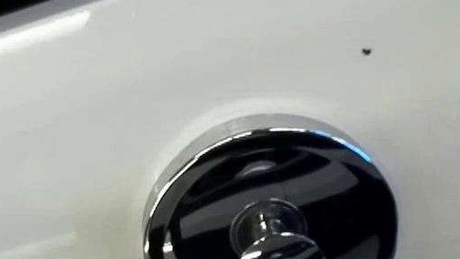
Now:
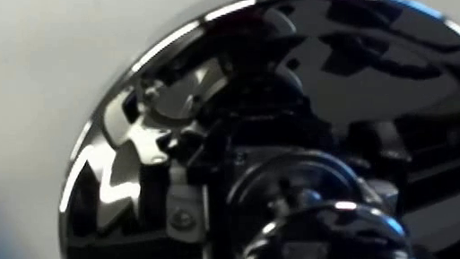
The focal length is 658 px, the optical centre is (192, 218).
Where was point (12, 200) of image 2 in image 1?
out of view
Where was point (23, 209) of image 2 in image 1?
out of view
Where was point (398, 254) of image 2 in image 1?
moved
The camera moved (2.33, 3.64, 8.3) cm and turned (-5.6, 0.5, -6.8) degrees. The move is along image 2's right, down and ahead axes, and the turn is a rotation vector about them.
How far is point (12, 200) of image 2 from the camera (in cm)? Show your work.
Match in image 1: out of view, so can't triangulate
Depth by eye ≈ 29.2 cm
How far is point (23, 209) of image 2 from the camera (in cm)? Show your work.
Match in image 1: out of view, so can't triangulate
Depth by eye ≈ 29.4 cm
